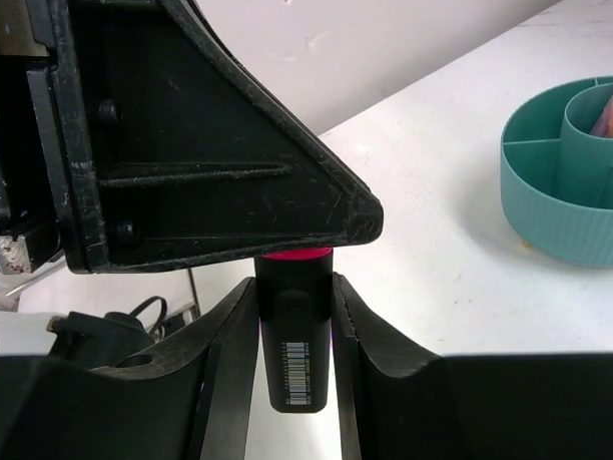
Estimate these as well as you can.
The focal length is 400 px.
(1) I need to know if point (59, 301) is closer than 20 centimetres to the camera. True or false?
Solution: false
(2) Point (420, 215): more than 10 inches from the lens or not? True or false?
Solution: true
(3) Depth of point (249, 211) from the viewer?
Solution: 11.3 centimetres
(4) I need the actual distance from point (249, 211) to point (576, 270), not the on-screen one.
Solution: 33.8 centimetres
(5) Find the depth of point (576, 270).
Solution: 33.7 centimetres
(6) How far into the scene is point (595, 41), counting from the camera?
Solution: 49.7 centimetres
